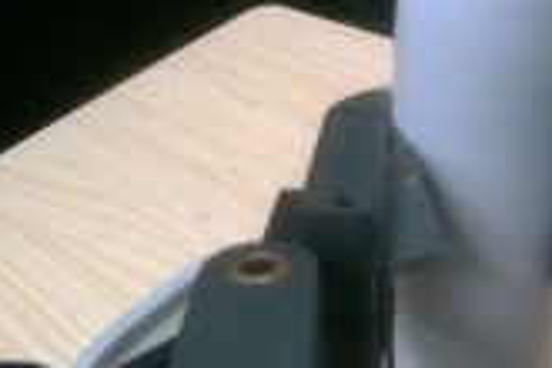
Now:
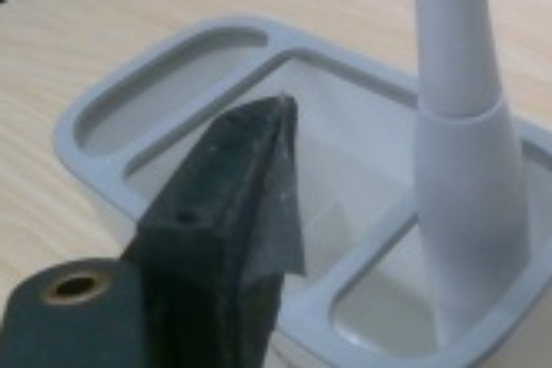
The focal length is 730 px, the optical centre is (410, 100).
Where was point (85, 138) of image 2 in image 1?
out of view
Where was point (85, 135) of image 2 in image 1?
out of view
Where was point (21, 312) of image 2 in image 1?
on the gripper
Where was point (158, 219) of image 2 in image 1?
on the gripper
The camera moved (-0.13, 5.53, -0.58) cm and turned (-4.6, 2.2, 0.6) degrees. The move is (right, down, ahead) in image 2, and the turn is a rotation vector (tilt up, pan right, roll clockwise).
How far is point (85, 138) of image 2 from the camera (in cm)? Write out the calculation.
In image 1: out of view, so can't triangulate
Depth by eye: about 20.7 cm
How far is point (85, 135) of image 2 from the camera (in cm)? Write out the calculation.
In image 1: out of view, so can't triangulate
Depth by eye: about 20.8 cm
